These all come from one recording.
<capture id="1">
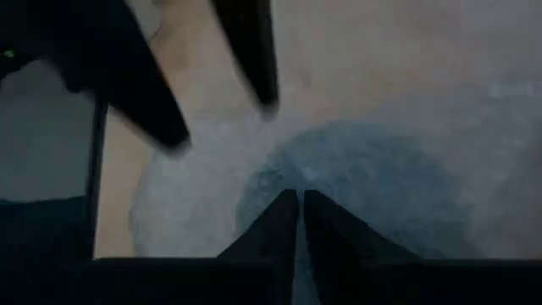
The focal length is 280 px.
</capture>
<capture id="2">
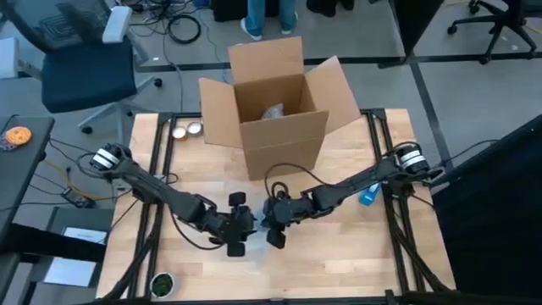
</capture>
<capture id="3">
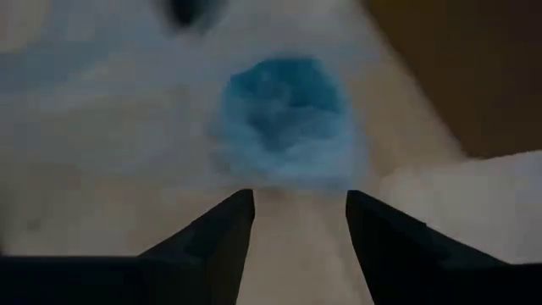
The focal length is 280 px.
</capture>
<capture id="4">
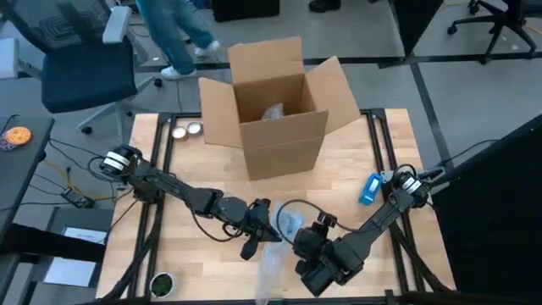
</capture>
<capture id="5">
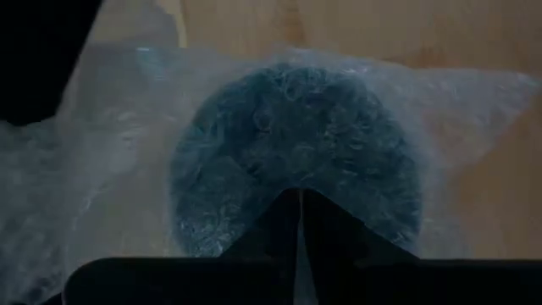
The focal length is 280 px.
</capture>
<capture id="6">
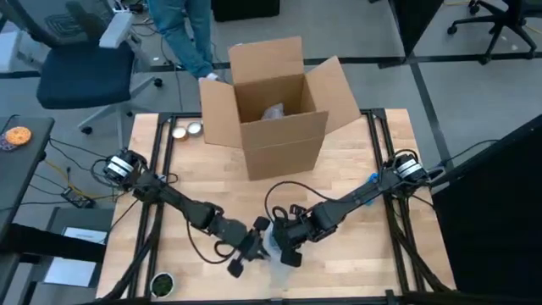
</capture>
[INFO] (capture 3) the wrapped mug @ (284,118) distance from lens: 0.31 metres
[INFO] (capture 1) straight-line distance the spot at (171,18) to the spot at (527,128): 0.39 metres
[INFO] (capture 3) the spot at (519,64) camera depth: 0.24 metres
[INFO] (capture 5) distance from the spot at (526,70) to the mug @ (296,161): 0.18 metres
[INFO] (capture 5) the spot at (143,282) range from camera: 0.03 metres
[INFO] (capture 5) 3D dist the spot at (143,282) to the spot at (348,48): 0.20 metres
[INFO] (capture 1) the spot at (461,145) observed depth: 0.19 metres
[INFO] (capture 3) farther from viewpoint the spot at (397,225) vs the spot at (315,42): the spot at (315,42)
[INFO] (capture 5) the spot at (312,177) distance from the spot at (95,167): 0.17 metres
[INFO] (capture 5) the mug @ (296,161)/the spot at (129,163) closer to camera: the mug @ (296,161)
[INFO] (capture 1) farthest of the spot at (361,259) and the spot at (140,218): the spot at (140,218)
